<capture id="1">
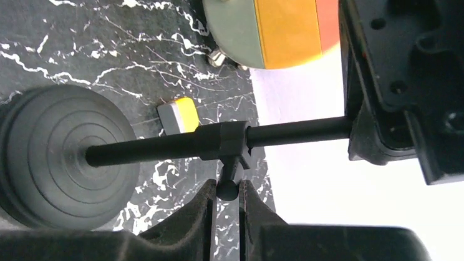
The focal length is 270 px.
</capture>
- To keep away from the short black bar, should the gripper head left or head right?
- left
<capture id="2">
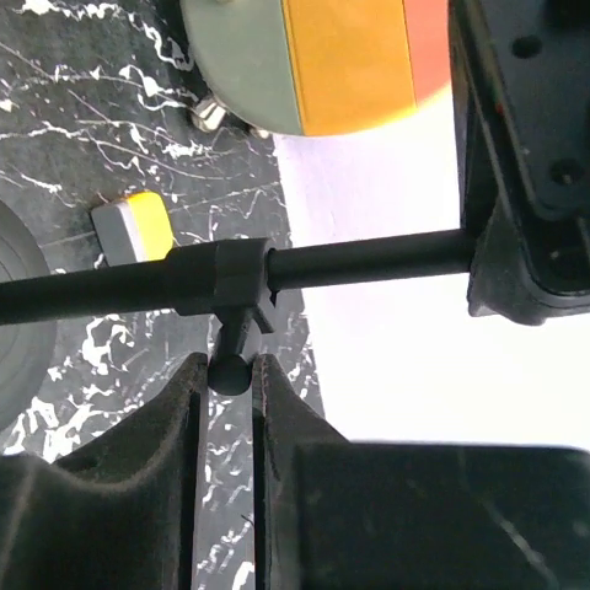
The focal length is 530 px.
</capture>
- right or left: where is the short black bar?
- right
